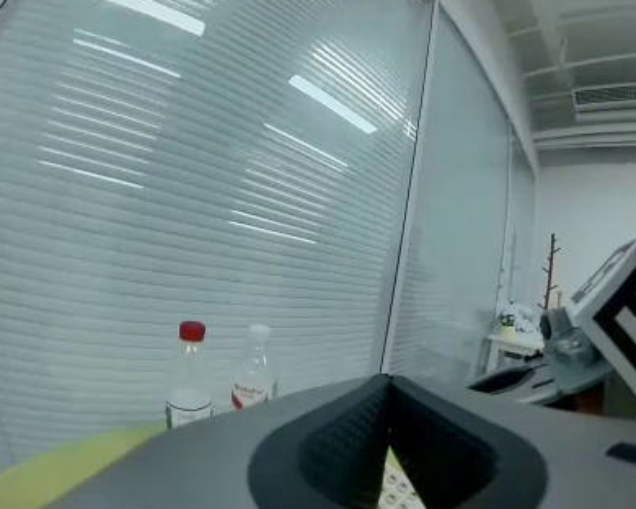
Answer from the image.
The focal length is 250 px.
Judging from the image, how far is pixel (286, 294) from pixel (225, 392)? (Unit: m) Reply in plain English. -> The actual distance between pixel (286, 294) and pixel (225, 392) is close to 0.250 m.
How far off is pixel (325, 154) from whoever took this picture? (Unit: m) Reply in plain English. -> Pixel (325, 154) appears at a camera distance of 0.581 m.
What is the depth value of pixel (225, 392)? (Unit: m) Reply in plain English. -> Seen from the camera, pixel (225, 392) lies at a depth of 0.496 m.
What's the range from the camera to pixel (286, 294)? (Unit: m) Reply in plain English. -> Relative to the camera, pixel (286, 294) sits at a depth of 0.566 m.
Of the two, pixel (494, 217) and pixel (553, 269), which one is farther back? Reply in plain English. -> Between pixel (553, 269) and pixel (494, 217), the one that lies farther from the camera is pixel (553, 269).
the depth at pixel (424, 75)? (Unit: m) Reply in plain English. -> Measured from the camera, pixel (424, 75) is 0.742 m away.
